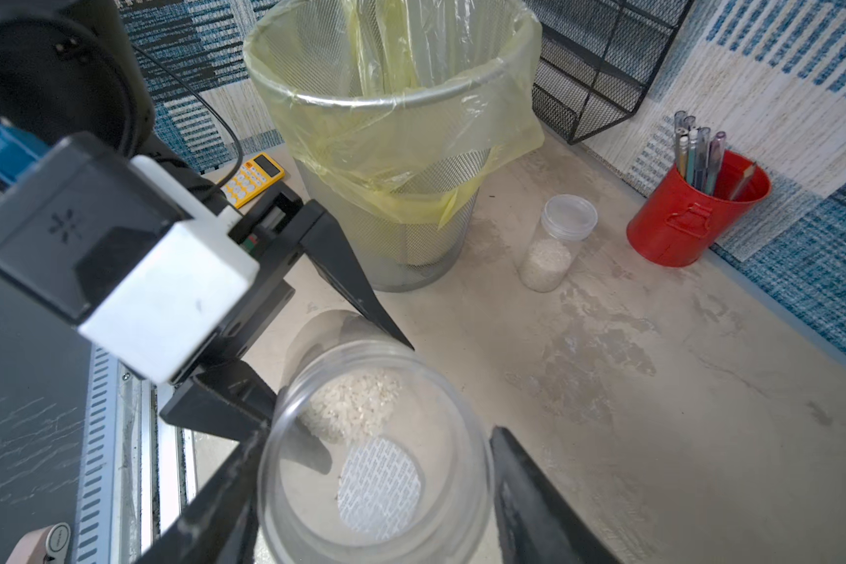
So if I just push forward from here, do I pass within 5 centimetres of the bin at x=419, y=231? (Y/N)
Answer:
N
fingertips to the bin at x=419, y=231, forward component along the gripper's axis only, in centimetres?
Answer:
28.0
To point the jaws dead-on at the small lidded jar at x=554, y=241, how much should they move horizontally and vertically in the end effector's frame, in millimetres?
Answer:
right 204; down 59
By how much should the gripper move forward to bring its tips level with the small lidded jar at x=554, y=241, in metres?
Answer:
0.296
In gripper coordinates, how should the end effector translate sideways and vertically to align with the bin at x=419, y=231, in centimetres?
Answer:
right 4.5; down 4.3
